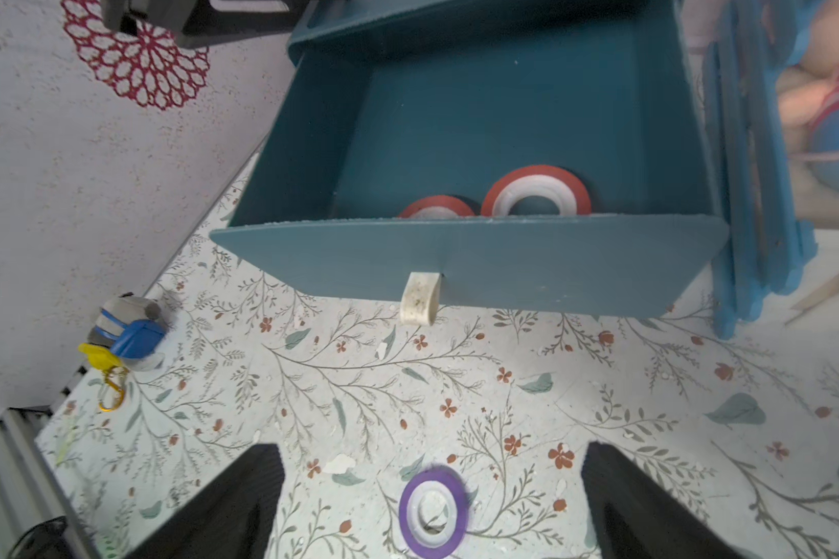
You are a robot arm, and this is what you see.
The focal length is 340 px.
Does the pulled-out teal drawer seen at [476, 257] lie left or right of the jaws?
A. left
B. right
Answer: B. right
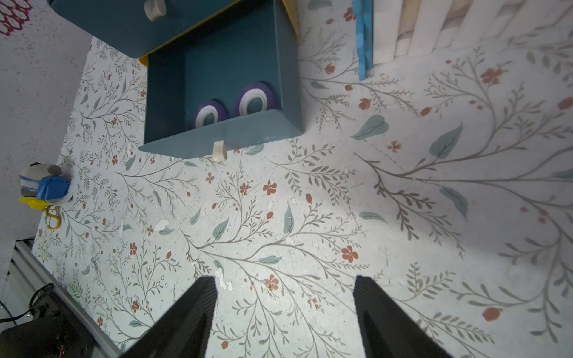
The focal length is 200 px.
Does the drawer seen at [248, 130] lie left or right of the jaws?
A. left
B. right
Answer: A. left
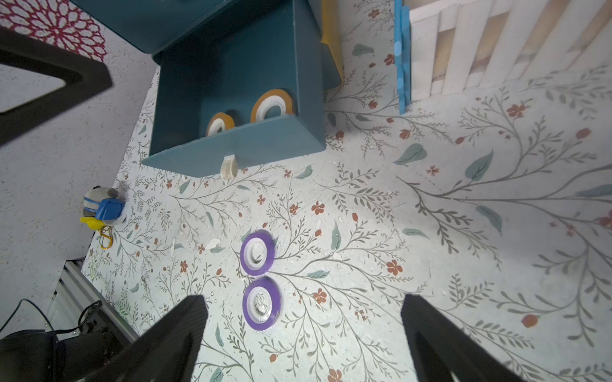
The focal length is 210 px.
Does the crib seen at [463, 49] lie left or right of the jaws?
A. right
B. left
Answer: A. right
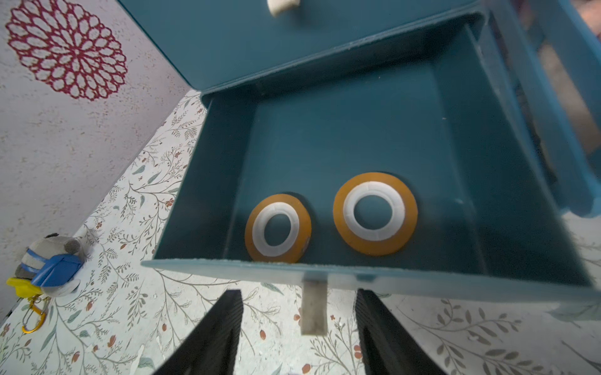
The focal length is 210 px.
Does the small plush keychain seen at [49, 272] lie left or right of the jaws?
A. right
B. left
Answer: B. left
